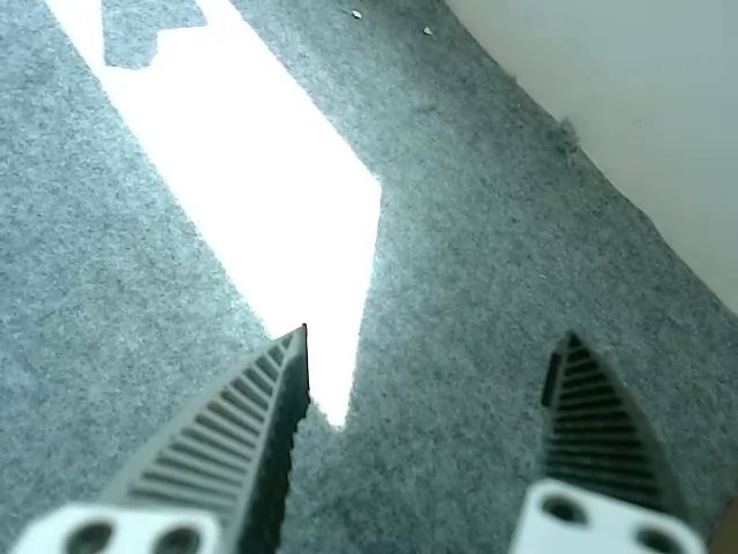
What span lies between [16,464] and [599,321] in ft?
1.18

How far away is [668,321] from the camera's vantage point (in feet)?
1.35

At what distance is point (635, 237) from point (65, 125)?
43.8cm

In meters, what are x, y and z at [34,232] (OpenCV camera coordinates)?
(-0.170, -0.024, 0.265)

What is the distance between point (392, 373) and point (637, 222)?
0.972 ft

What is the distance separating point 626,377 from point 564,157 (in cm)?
21.0

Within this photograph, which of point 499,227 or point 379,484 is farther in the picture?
point 499,227

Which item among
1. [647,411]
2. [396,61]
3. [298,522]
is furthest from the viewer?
[396,61]

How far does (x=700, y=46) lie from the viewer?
0.38 meters

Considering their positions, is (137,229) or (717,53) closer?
(137,229)

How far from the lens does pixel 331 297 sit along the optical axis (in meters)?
0.31

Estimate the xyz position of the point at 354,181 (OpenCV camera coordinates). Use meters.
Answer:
(-0.010, -0.069, 0.366)

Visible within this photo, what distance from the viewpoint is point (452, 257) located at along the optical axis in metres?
0.36

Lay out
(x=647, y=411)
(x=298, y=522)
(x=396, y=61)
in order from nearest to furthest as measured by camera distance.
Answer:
1. (x=298, y=522)
2. (x=647, y=411)
3. (x=396, y=61)

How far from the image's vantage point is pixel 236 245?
0.997 ft

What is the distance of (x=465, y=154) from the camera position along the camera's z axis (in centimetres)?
43.0

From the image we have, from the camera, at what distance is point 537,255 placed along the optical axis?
0.40m

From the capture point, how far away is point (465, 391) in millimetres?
309

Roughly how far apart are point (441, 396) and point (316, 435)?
79 mm

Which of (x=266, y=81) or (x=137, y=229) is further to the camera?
(x=266, y=81)

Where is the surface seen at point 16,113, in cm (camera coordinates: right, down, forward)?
(-20.0, -9.4, 29.6)

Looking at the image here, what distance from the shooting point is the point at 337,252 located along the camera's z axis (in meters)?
0.33

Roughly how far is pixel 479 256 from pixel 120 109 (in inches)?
10.04
